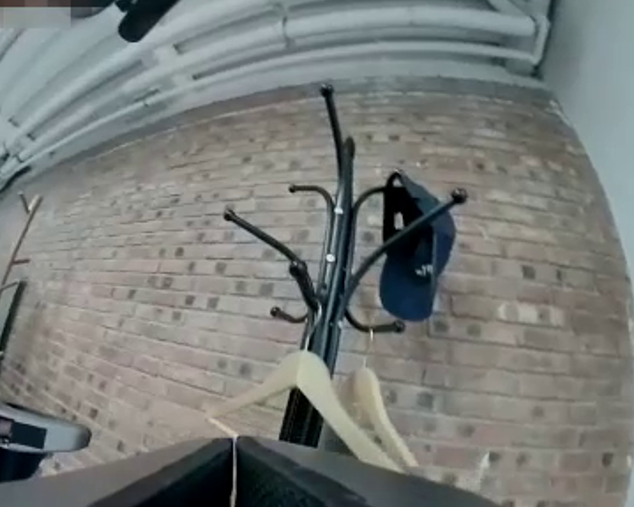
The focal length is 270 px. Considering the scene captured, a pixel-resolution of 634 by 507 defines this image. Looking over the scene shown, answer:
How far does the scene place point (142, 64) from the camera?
1075 millimetres

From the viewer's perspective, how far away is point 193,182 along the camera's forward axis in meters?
1.033

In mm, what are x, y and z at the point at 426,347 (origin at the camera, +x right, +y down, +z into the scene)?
(275, 216, 634)

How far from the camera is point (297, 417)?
1.078 ft

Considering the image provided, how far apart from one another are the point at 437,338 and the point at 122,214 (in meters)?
1.313

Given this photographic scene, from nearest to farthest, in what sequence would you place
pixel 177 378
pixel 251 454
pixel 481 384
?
pixel 251 454, pixel 481 384, pixel 177 378

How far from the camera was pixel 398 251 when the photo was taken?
0.583 m

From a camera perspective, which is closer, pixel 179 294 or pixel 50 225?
pixel 179 294

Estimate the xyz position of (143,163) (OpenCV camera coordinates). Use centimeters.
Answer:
(-86.1, -51.3, 119.5)

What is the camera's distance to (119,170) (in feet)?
4.038

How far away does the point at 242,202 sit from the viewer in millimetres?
930

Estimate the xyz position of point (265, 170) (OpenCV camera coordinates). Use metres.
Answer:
(-0.179, -0.313, 0.989)

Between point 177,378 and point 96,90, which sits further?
point 96,90

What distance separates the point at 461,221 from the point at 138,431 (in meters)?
1.161

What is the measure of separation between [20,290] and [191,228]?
4.296 feet

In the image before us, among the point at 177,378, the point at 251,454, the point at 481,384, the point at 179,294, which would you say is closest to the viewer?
the point at 251,454

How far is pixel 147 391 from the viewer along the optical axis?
633 mm

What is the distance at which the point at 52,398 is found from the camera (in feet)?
2.064

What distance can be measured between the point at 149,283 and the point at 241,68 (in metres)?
1.088

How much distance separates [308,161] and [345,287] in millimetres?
674

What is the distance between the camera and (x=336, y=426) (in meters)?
0.242

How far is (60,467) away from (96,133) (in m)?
2.003

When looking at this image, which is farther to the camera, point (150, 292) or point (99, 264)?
point (99, 264)
